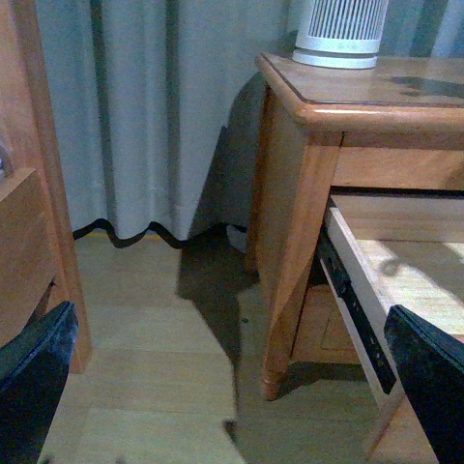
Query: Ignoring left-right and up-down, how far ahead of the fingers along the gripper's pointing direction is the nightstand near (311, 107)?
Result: 312 millimeters
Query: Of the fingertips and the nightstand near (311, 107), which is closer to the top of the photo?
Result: the nightstand near (311, 107)
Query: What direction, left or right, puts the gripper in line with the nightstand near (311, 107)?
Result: right
